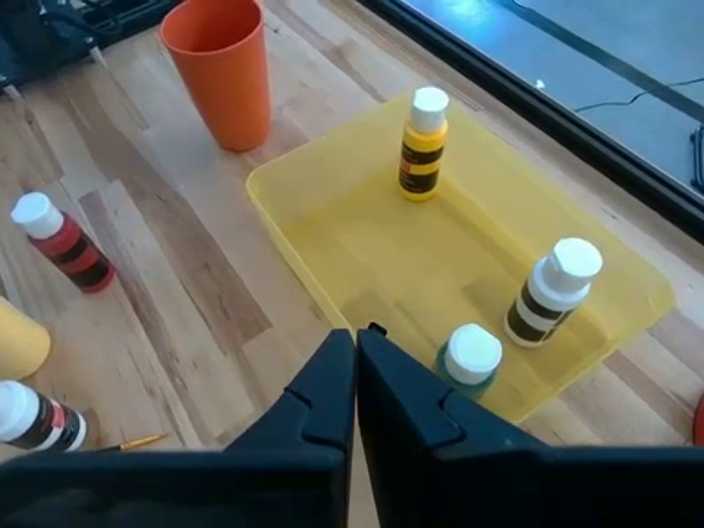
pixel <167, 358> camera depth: 0.36 m.
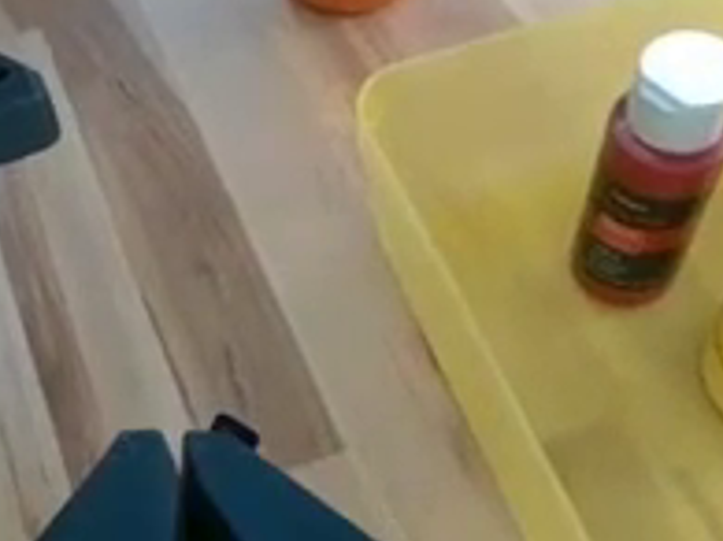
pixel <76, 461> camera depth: 0.39 m.
